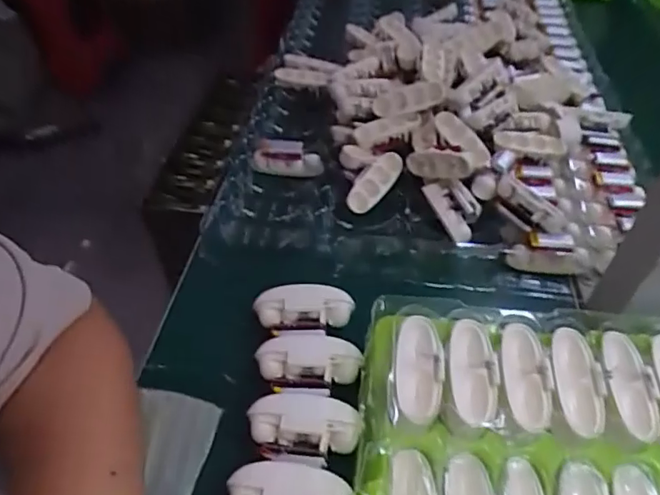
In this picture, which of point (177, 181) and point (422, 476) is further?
point (177, 181)

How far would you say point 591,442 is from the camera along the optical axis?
0.279m

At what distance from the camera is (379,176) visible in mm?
442

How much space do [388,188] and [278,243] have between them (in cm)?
10.4

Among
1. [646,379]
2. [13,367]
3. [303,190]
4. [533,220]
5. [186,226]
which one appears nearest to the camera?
[13,367]

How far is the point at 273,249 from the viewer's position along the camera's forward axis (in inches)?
16.41

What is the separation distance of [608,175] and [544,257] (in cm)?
13.6

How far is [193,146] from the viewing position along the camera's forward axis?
1.482 metres

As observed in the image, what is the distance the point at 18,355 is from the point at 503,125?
0.401 metres

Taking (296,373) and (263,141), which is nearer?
(296,373)

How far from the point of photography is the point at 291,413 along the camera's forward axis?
11.77 inches

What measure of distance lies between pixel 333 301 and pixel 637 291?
19.3 cm

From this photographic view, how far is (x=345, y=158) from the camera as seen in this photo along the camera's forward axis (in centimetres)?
44.4

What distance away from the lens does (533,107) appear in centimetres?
50.0

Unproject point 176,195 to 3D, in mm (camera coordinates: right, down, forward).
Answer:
(-356, -122, 1275)

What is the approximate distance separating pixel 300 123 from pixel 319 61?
10.1 cm

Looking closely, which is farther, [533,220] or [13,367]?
[533,220]

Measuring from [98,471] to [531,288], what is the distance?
0.985 feet

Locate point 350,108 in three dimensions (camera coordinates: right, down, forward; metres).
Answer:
(0.020, -0.130, 0.492)

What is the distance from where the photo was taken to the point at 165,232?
130.6 cm

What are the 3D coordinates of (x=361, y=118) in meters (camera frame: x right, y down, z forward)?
(0.030, -0.120, 0.491)

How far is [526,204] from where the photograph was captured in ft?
1.301

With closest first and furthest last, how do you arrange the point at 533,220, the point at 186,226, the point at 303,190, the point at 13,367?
the point at 13,367 < the point at 533,220 < the point at 303,190 < the point at 186,226
